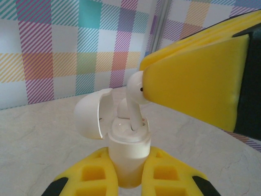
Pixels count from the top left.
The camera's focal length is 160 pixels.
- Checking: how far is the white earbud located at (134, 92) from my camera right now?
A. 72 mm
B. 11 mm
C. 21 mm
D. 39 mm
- A
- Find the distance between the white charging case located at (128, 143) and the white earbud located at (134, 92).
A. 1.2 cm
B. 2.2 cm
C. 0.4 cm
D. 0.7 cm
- B
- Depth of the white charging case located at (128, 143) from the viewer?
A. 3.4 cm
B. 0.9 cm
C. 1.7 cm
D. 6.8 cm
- D
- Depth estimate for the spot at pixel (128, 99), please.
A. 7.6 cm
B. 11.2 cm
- A
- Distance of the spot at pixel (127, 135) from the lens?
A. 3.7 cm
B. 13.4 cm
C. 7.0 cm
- C
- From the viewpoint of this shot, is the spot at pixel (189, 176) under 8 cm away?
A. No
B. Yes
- B
